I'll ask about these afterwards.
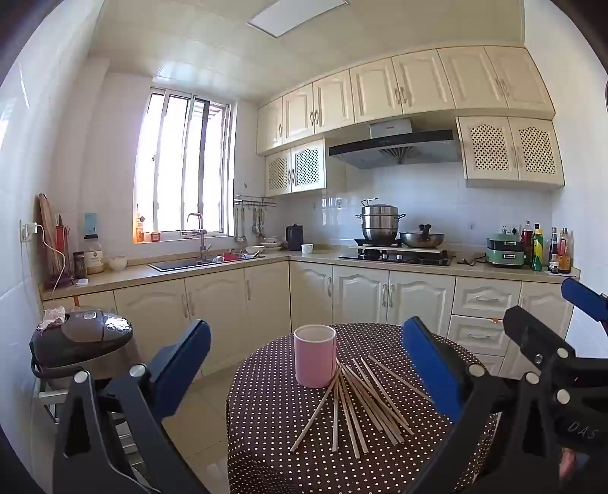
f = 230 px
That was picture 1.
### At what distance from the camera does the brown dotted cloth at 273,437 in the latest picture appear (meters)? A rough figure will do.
0.3 m

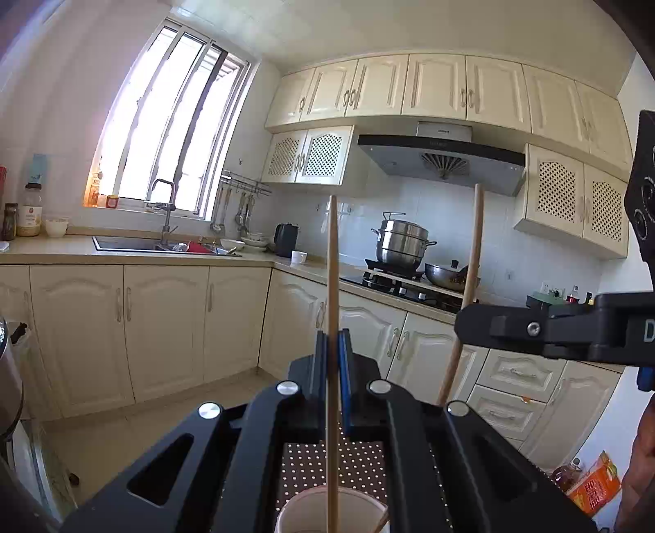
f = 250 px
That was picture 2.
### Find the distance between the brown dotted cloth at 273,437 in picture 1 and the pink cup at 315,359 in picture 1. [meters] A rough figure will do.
0.2 m

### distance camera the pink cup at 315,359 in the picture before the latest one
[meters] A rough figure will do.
0.4 m

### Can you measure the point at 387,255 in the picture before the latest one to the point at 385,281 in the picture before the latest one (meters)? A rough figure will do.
0.2 m

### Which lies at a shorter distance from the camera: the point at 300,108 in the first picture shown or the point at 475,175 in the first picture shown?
The point at 475,175 in the first picture shown

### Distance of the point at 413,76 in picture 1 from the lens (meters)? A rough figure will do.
1.2 m

